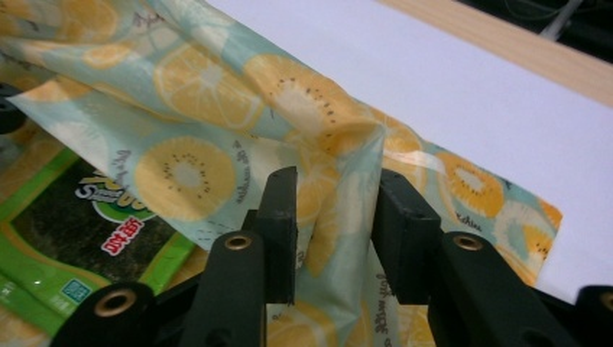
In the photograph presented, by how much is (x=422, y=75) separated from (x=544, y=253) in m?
0.155

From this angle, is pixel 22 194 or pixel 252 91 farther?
pixel 22 194

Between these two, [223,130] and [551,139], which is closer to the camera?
[223,130]

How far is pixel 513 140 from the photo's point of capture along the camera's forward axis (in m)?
0.220

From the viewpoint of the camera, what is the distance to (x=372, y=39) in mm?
280

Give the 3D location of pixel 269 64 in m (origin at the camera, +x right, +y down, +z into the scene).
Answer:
(-0.014, -0.043, 0.125)

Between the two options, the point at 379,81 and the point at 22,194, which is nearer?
the point at 22,194

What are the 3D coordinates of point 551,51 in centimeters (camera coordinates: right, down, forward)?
(23.7, -11.8, 30.1)

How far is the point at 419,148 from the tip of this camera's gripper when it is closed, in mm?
98

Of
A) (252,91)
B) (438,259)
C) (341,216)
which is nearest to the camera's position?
(438,259)

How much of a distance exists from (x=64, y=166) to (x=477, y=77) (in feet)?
0.983

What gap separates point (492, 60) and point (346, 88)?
134 mm

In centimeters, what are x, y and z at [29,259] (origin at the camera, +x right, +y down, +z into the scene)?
(-13.7, 4.3, 15.5)

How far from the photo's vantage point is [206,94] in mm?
146

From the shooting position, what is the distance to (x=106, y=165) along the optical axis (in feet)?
0.476

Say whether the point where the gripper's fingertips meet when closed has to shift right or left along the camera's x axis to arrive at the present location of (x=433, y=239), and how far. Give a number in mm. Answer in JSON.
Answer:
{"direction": "right", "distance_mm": 21}

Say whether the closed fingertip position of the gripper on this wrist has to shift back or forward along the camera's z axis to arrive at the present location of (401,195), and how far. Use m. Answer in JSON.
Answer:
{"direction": "back", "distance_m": 0.029}

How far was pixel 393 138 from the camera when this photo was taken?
0.191 metres

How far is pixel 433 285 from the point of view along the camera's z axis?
0.075 metres

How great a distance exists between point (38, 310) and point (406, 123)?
0.775 ft

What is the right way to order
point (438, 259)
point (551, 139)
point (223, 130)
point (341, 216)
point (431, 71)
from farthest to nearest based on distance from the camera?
point (431, 71)
point (551, 139)
point (223, 130)
point (341, 216)
point (438, 259)

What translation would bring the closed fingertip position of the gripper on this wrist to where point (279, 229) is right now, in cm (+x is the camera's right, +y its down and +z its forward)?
(-1.5, 0.7, -3.7)

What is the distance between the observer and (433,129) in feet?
0.737

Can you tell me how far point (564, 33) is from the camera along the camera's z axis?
1362 millimetres

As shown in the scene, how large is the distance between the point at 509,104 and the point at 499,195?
10.2cm

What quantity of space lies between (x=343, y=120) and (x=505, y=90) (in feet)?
0.690

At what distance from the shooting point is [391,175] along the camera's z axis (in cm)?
9.6
